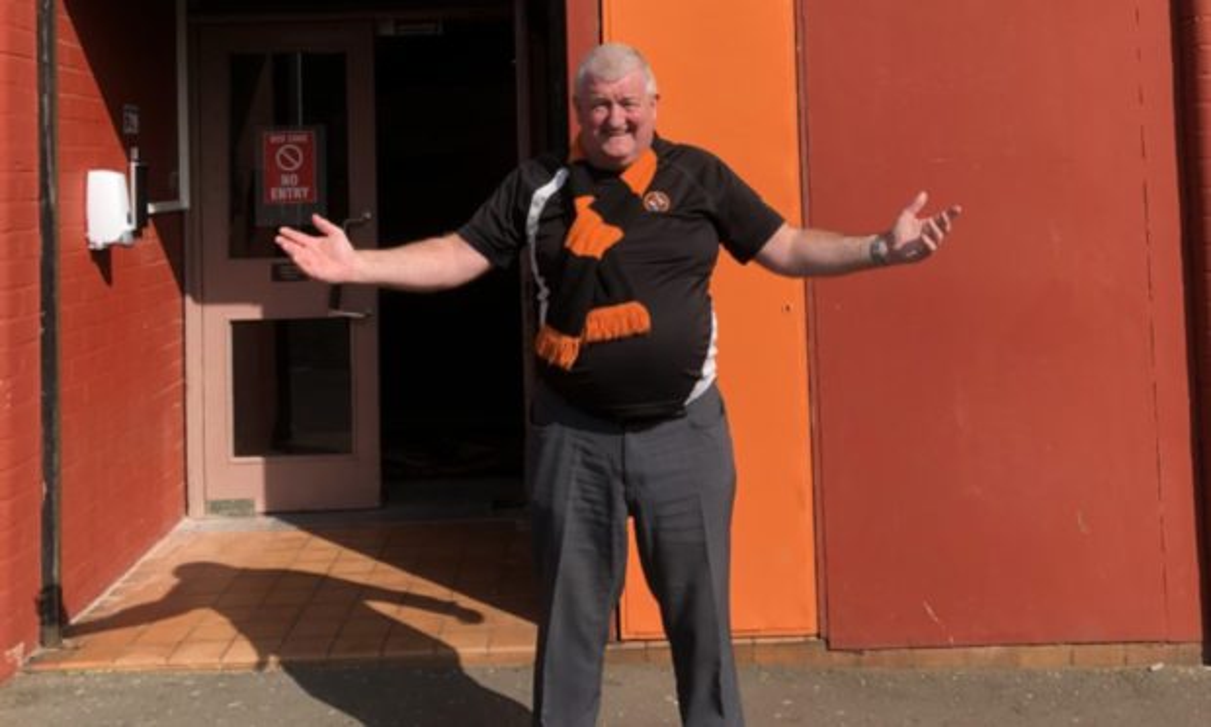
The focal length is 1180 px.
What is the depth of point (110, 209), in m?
4.520
